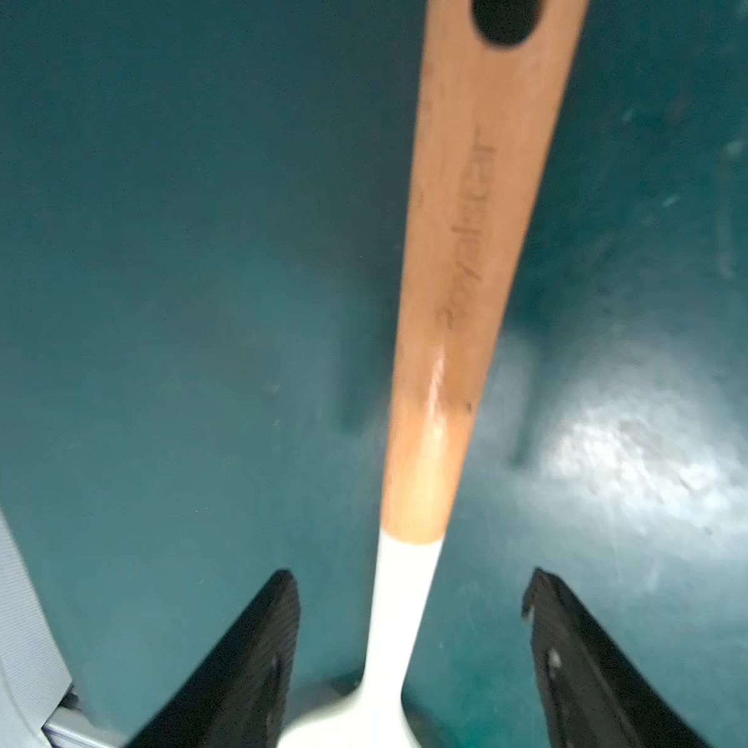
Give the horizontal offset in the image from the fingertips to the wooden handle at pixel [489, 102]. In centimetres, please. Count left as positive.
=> -1.0
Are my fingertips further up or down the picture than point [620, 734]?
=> up
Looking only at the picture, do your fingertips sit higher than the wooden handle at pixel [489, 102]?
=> no
